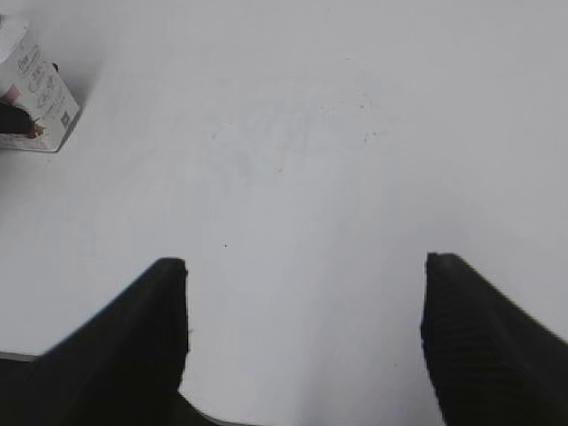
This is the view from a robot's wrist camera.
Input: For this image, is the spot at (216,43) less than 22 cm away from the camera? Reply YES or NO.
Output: NO
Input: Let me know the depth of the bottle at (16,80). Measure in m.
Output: 0.401
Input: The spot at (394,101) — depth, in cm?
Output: 45.7
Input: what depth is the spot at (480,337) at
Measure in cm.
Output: 8.8
